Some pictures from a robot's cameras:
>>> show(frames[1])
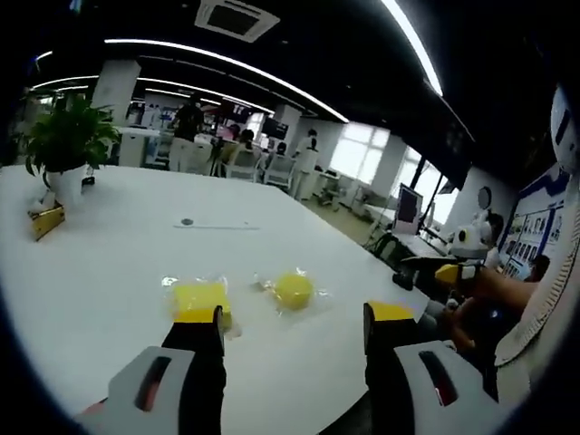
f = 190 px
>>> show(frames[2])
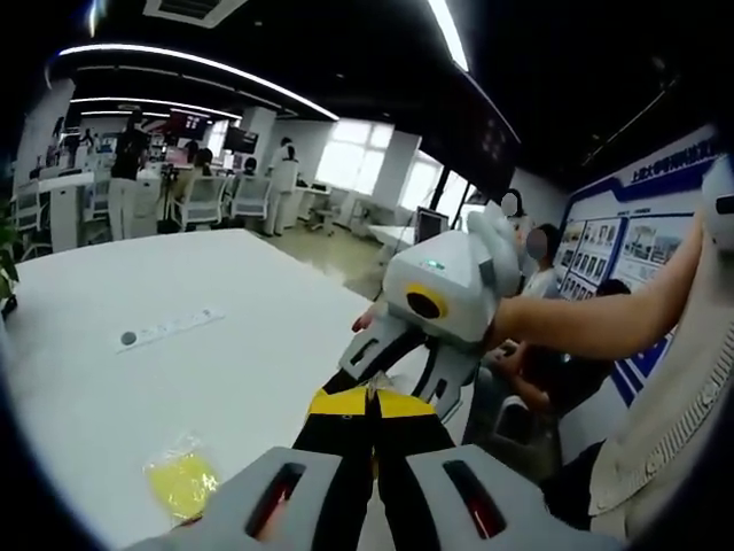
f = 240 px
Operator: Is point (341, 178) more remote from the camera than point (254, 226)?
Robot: Yes
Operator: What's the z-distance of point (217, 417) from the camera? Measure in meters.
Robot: ~0.26 metres
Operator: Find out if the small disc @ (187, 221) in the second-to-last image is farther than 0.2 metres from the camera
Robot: Yes
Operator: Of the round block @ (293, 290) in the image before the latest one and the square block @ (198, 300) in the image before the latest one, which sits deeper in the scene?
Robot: The round block
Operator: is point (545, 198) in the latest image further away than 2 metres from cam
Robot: Yes
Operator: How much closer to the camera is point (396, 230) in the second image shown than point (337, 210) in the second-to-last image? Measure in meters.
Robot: 2.23 metres
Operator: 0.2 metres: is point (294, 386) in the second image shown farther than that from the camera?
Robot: Yes
